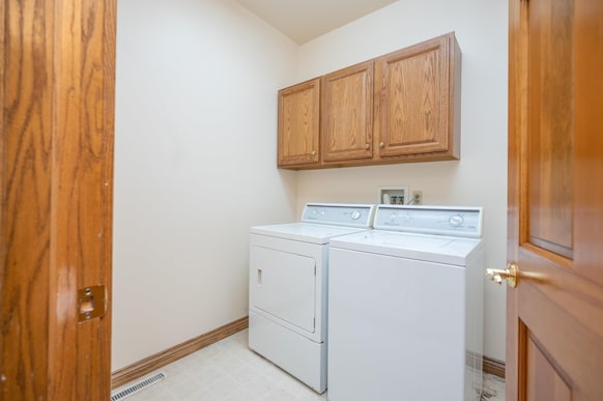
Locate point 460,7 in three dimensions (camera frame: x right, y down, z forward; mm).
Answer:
(1111, -1338, 1863)

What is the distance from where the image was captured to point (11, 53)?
1.63ft

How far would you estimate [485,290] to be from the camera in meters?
1.75

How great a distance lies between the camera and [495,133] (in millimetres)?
1718

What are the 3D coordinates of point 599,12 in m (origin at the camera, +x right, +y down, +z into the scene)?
(0.43, -0.27, 0.38)

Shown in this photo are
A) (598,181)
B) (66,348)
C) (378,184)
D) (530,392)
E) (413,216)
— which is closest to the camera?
(598,181)

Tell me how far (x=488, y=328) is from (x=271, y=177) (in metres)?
2.05

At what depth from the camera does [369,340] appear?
1.30 meters

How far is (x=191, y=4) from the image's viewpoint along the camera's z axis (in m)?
1.95

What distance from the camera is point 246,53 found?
233 cm

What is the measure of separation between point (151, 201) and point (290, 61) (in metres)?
1.93

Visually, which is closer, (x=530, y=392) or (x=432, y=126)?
(x=530, y=392)

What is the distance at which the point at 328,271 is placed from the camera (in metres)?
1.51

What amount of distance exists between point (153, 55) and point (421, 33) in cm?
191

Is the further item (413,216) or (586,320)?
(413,216)

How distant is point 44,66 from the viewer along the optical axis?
507mm

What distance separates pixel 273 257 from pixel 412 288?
0.94 m

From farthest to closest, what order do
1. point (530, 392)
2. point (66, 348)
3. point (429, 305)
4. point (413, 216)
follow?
point (413, 216), point (429, 305), point (530, 392), point (66, 348)

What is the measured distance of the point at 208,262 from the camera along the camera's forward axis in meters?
2.08

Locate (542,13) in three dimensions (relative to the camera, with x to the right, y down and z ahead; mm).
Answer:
(548, -423, 604)

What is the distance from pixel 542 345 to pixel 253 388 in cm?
153

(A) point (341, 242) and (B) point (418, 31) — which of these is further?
(B) point (418, 31)

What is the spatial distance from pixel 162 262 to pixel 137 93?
1092mm
